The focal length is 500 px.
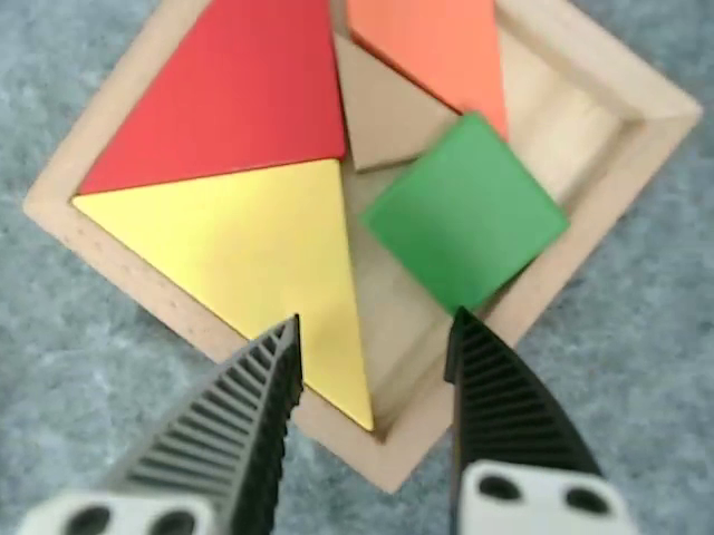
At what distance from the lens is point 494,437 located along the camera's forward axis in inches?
3.40

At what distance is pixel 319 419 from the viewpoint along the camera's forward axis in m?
0.129

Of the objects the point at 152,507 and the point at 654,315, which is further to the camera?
the point at 654,315

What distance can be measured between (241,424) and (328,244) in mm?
52

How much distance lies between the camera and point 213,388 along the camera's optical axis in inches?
3.80

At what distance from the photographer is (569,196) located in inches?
5.03

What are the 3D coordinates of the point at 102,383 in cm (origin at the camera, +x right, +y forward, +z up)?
(-7.0, 13.9, -3.2)

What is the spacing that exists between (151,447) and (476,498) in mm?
52

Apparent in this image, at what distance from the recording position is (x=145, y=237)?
129 mm

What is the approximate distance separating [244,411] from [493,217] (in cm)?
7.1

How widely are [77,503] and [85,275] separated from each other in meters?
0.082

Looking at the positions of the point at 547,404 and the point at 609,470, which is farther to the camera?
the point at 609,470

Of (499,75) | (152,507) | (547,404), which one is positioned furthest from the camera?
(499,75)

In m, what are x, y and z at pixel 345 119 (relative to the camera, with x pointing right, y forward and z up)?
(-0.003, 0.128, 0.038)

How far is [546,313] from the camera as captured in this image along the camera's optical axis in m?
0.132

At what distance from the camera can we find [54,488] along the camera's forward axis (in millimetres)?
142

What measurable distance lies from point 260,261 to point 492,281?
0.058 metres

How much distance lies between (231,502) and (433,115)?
0.097m

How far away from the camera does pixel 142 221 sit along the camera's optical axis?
0.129 meters

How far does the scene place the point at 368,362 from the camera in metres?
0.133

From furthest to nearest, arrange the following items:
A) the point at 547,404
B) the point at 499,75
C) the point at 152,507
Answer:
1. the point at 499,75
2. the point at 547,404
3. the point at 152,507

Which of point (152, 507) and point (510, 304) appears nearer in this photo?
point (152, 507)

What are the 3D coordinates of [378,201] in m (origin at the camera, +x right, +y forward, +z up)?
(0.006, 0.123, 0.017)
